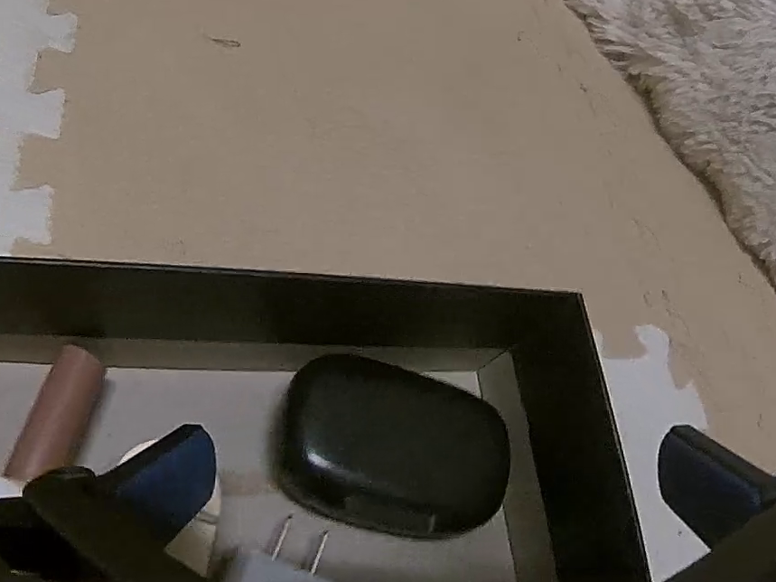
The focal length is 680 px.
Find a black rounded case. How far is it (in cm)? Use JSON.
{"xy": [394, 456], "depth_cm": 20.1}
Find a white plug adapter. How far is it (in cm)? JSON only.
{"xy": [281, 578], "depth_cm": 17.4}
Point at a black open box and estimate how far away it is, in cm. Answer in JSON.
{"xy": [240, 289], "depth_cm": 17.4}
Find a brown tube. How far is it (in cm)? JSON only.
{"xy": [60, 411], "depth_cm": 16.9}
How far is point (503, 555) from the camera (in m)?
0.231
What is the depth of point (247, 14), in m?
0.304
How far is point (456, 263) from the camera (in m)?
0.291
